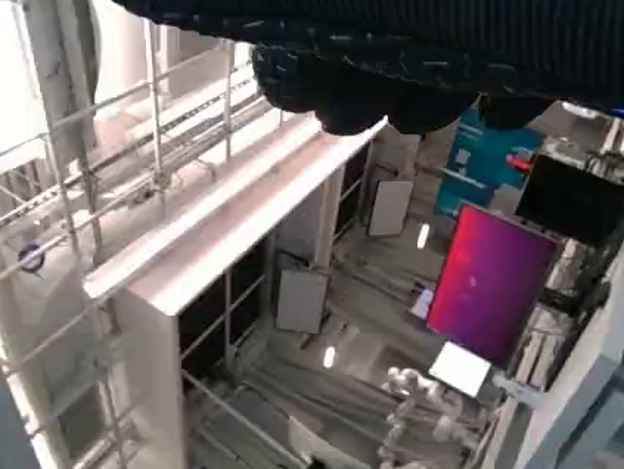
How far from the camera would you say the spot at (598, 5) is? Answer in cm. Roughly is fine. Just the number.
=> 5
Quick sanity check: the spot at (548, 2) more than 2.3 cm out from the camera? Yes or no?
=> Yes.
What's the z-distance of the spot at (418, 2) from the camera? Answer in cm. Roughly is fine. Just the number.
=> 6
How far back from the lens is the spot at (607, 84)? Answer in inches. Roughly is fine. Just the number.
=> 2
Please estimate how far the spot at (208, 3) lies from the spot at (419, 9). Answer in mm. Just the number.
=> 28
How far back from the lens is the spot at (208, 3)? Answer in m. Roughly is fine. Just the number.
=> 0.07
